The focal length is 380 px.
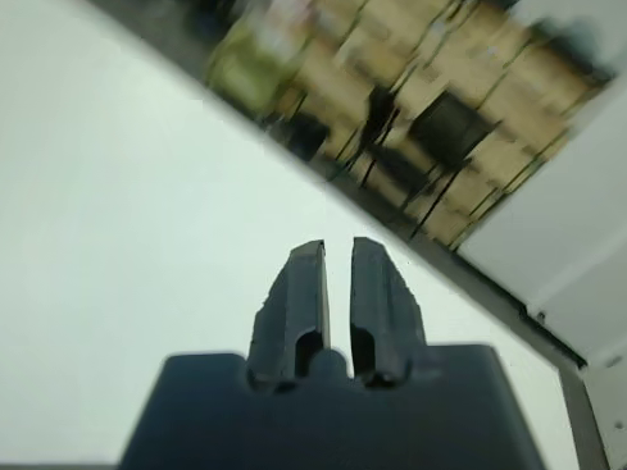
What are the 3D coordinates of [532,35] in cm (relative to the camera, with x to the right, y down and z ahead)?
(137.6, -125.4, 239.0)

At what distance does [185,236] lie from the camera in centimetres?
41.0

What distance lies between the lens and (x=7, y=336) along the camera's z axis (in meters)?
0.253

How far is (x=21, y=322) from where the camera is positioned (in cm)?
26.4

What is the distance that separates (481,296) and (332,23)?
2.196 metres

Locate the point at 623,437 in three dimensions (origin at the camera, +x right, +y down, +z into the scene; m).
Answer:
(1.649, 1.074, 1.822)

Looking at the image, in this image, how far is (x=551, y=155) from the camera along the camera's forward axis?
7.756 feet

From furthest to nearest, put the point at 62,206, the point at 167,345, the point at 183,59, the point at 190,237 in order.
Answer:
the point at 183,59
the point at 190,237
the point at 62,206
the point at 167,345

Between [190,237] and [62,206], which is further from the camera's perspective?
[190,237]

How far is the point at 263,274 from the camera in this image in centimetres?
42.5

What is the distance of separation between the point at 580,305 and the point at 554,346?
0.342 m

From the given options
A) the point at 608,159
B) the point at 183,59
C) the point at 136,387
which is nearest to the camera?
the point at 136,387

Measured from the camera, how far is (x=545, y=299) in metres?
2.343

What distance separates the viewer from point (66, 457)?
8.63 inches

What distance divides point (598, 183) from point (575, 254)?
1.403 feet

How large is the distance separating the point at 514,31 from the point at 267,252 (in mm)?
2698

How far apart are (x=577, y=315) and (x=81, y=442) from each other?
2.748m

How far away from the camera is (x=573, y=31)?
2.463 meters

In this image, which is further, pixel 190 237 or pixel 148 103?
pixel 148 103

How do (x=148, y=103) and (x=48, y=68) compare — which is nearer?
(x=48, y=68)

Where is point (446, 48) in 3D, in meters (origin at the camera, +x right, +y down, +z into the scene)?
(0.887, -1.240, 2.572)

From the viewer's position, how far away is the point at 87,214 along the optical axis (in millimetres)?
364

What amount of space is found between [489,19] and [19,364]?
115.63 inches
